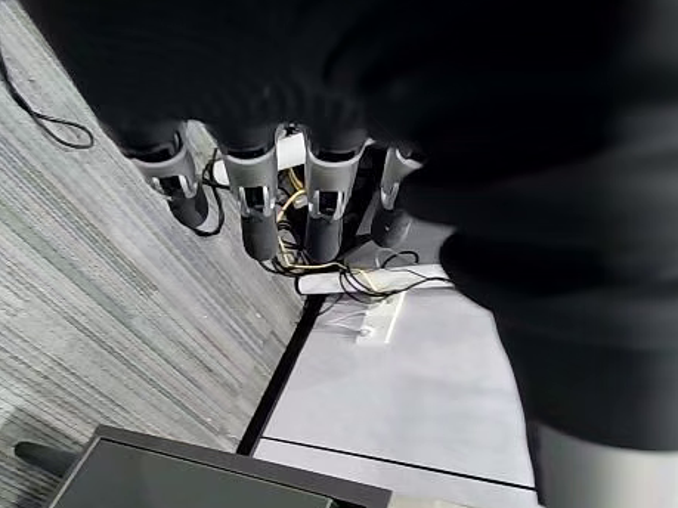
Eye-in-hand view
The camera depth at the spot at x=31, y=371 is 66.3 centimetres.
From where the picture was taken, the spot at x=16, y=461 is about 63.1 centimetres away.
The depth of the spot at x=22, y=133 is 68.2 centimetres.
